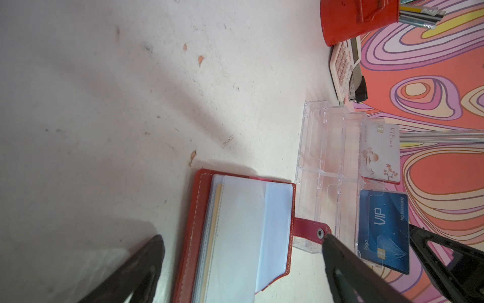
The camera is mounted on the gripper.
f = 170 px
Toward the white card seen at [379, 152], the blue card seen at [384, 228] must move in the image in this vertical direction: up.
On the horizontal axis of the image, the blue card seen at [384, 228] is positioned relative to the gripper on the right.
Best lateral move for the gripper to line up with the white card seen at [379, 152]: right.
